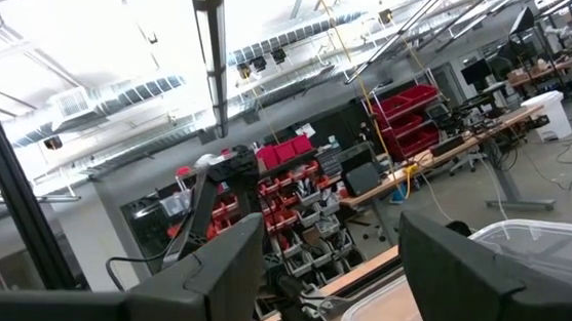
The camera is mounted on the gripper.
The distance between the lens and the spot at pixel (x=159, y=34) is 3.4 m.
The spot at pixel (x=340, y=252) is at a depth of 2.3 m.
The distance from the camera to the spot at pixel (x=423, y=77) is 5.0 m.
